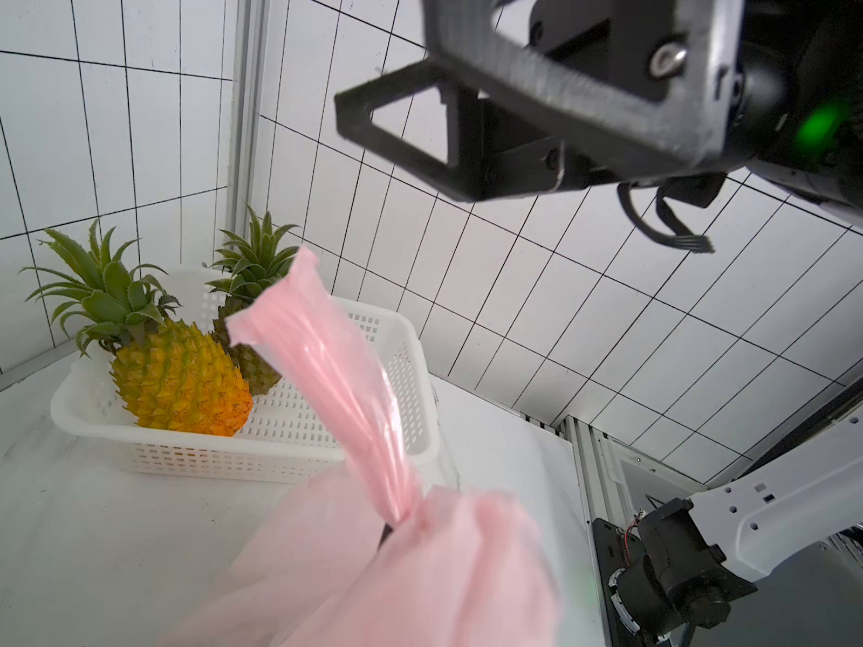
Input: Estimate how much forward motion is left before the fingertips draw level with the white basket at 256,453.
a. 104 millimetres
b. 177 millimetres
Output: b
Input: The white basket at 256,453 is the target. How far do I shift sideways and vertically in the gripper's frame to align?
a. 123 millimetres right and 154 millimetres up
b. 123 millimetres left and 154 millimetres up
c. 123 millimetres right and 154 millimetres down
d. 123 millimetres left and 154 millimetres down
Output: d
